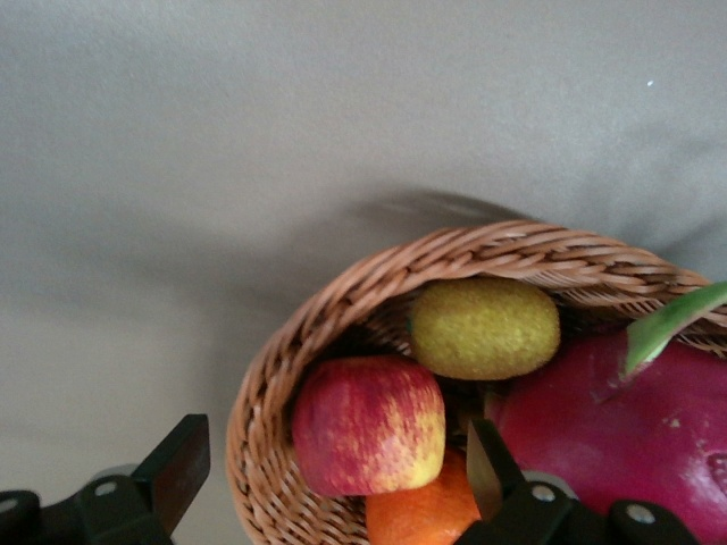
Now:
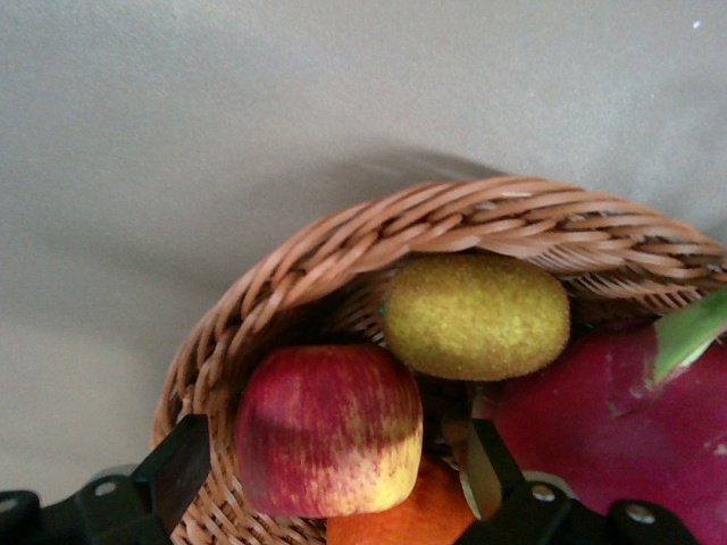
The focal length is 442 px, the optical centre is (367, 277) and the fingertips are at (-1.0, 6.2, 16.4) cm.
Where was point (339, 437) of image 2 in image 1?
[383, 429]
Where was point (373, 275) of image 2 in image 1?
[398, 297]
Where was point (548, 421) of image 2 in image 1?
[545, 410]
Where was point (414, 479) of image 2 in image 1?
[441, 462]
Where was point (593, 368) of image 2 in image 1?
[579, 366]
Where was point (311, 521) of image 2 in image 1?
[350, 506]
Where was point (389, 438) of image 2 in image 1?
[421, 429]
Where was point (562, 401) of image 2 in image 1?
[556, 393]
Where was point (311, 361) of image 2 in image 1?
[355, 371]
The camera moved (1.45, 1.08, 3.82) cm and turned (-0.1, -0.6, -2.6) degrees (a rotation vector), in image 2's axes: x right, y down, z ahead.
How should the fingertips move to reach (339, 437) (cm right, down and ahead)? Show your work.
Same point in image 1: (383, 429)
Lens distortion: small
With the camera's turn undone = (383, 429) rotated by (0.1, 0.6, 2.6) degrees = (381, 429)
Disparity in x = 381 − 339 = 42 px
Pixels from centre = 381 − 367 = 14 px
Depth = (focal length × move right − pixels from centre × move ahead) / disparity = (442 × 1.45 − 14 × 3.82) / 42 = (640.9 − 53.48) / 42 = 587.42 / 42 = 14.0 cm
Right of the camera = (x − centre x) × depth / focal length = (339 − 367) × 14.0 / 442 = -0.9 cm
Down from the camera = (y − centre y) × depth / focal length = (437 − 277) × 14.0 / 442 = 5.1 cm
Offset = (right, down, depth) − fingertips = (-0.9, 5.1, 14.0) − (-1.0, 6.2, 16.4) = (0.1, -1.1, -2.4) cm
Between the fingers? maybe
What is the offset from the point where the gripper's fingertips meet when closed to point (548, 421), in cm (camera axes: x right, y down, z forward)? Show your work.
Same point in image 1: (545, 410)
Lens distortion: small
With the camera's turn undone = (545, 410) rotated by (0.1, 0.6, 2.6) degrees = (544, 418)
Disparity in x = 544 − 548 = -4 px, too small to triangulate
Depth ≈ 14.5 cm
Right of the camera = (x − centre x) × depth / focal length = (548 − 367) × 14.5 / 442 = 5.9 cm
Down from the camera = (y − centre y) × depth / focal length = (421 − 277) × 14.5 / 442 = 4.7 cm
Offset = (right, down, depth) − fingertips = (5.9, 4.7, 14.5) − (-1.0, 6.2, 16.4) = (6.9, -1.5, -1.9) cm
Between the fingers? no
